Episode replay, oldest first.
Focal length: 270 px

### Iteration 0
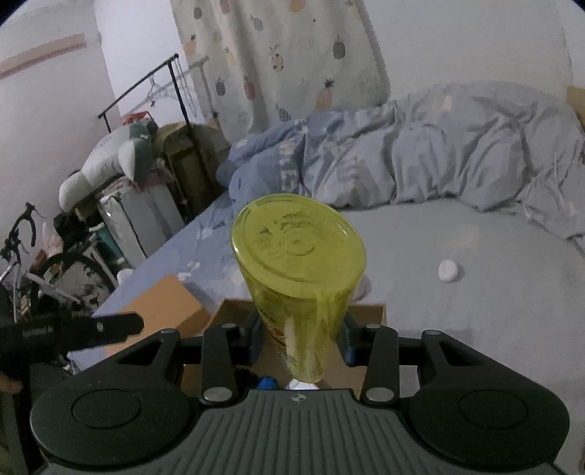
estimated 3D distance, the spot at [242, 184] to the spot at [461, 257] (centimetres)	80.8
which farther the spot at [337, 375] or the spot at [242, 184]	spot at [242, 184]
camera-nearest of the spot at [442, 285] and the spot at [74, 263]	spot at [442, 285]
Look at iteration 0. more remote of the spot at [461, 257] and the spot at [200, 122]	spot at [200, 122]
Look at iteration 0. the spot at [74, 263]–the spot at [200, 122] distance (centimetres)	119.0

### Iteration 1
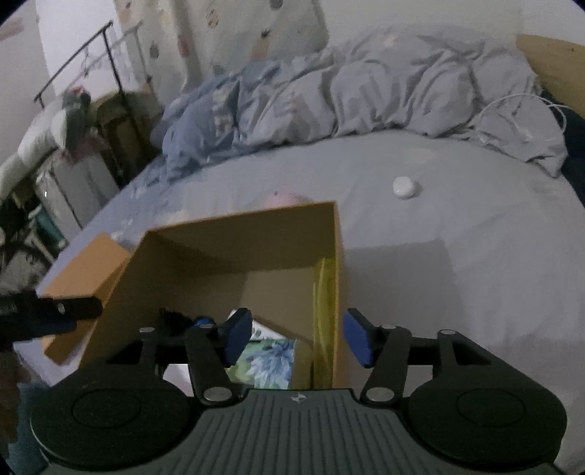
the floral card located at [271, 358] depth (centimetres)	23.8
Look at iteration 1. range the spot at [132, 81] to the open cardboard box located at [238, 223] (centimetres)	158.0
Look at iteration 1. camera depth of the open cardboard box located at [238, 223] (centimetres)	34.9
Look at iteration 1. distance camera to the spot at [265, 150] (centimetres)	81.5
